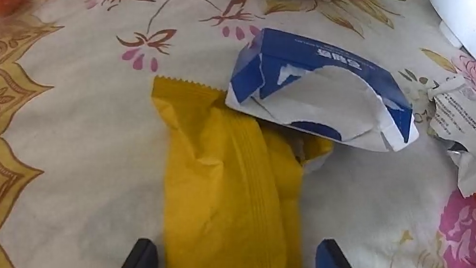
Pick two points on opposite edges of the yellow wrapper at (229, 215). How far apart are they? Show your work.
Real size ~ 5.5 cm
Edge pixels: (164, 219), (297, 211)
Apparent size = sqrt((297 - 164)**2 + (219 - 211)**2) = 133 px
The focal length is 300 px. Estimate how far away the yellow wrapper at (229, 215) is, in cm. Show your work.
Depth = focal length * real size / apparent size = 300 * 5.5 / 133 = 12.4 cm
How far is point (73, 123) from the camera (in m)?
0.14
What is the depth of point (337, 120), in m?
0.13
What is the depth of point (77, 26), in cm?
17.0
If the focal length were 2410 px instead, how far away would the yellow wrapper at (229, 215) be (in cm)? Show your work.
Depth = focal length * real size / apparent size = 2410 * 5.5 / 133 = 99.7 cm
